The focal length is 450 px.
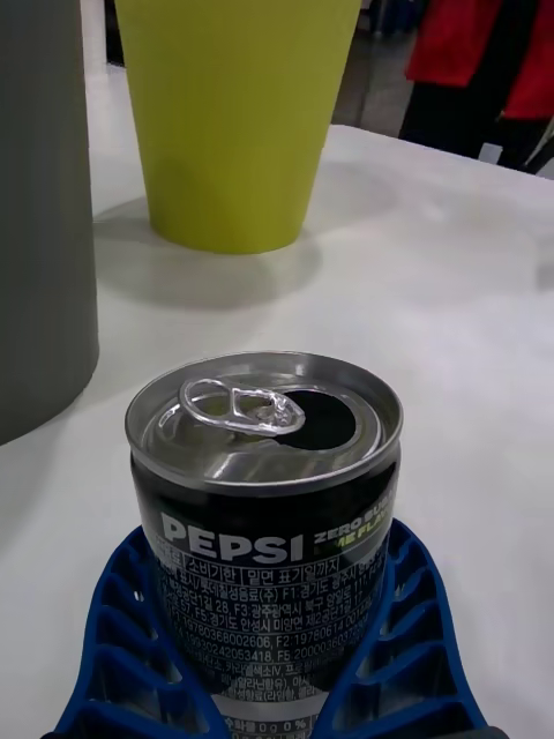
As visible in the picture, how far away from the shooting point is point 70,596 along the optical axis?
0.19 metres

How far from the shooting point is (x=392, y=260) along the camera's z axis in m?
0.45

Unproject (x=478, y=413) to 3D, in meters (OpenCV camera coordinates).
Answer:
(0.134, 0.028, 0.298)

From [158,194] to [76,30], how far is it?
223 millimetres

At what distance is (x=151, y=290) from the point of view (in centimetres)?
35.9

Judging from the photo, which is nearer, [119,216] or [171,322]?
[171,322]

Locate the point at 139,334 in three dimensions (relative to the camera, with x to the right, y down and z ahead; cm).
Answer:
(-9.6, -2.6, 31.8)

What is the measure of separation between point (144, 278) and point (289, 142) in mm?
160

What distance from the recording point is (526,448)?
280mm

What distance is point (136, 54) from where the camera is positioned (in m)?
0.33

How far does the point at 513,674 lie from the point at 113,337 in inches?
11.24

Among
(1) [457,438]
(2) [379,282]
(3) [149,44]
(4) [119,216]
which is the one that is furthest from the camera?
(4) [119,216]

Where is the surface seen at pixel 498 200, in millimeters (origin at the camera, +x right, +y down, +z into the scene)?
(309, -238, 624)

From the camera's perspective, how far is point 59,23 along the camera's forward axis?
0.17 meters

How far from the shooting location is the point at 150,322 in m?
0.33

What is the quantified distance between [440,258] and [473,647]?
372 mm

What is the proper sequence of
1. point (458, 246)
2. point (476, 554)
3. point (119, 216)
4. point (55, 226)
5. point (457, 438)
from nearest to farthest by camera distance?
point (55, 226)
point (476, 554)
point (457, 438)
point (119, 216)
point (458, 246)

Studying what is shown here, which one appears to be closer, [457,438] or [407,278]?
[457,438]

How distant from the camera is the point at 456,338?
36.0cm

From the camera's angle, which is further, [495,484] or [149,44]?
[149,44]

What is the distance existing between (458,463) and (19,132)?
0.27m

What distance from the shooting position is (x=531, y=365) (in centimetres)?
34.6

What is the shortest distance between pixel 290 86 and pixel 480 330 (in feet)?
0.79
